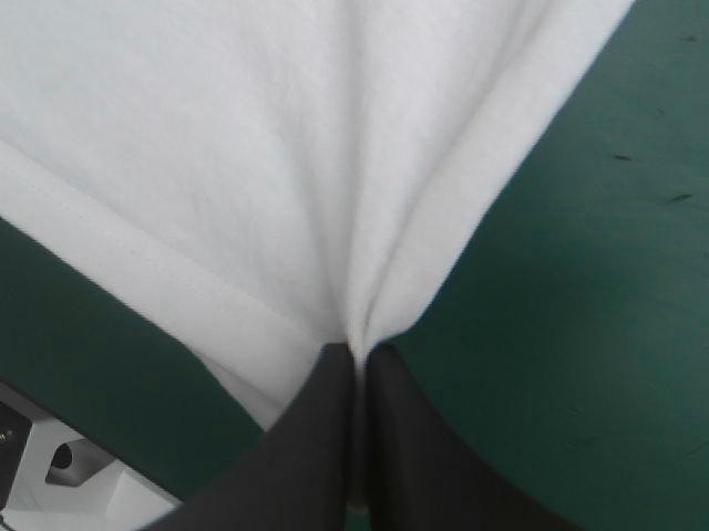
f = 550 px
Q: Find the depth of point (400, 416).
A: Approx. 0.087 metres.
Q: What's the depth of the T-shirt located at (277, 144) in this frame?
A: Approx. 0.161 metres.
Q: So how far away from us is point (479, 73) in this picture?
A: Approx. 0.147 metres.
Q: The T-shirt located at (277, 144) from point (651, 164), distance?
A: Approx. 0.103 metres.
